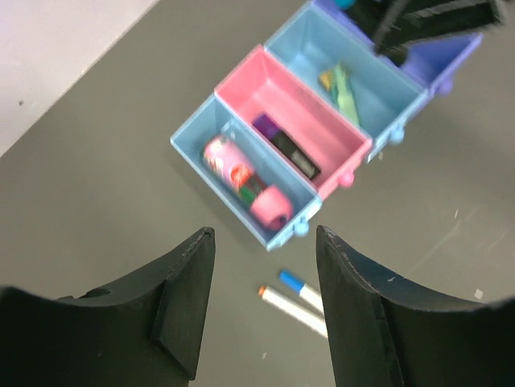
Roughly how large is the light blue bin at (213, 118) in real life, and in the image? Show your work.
Real size ≈ 18.3 cm
Edge pixels: (189, 118), (304, 234)
Size in the image = √((304 − 189)² + (234 − 118)²) = 163 px
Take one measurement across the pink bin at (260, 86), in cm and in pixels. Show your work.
Real size ≈ 17.9 cm
Edge pixels: (240, 64), (353, 176)
Size in the image = √((353 − 240)² + (176 − 64)²) = 159 px
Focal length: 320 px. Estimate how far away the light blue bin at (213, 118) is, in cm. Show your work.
Depth = focal length × real size ÷ size in the image = 320 × 18.3 ÷ 163 = 35.9 cm
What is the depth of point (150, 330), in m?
0.070
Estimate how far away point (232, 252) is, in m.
0.397
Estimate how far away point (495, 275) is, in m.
0.342
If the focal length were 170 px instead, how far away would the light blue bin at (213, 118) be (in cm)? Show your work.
Depth = focal length × real size ÷ size in the image = 170 × 18.3 ÷ 163 = 19.1 cm
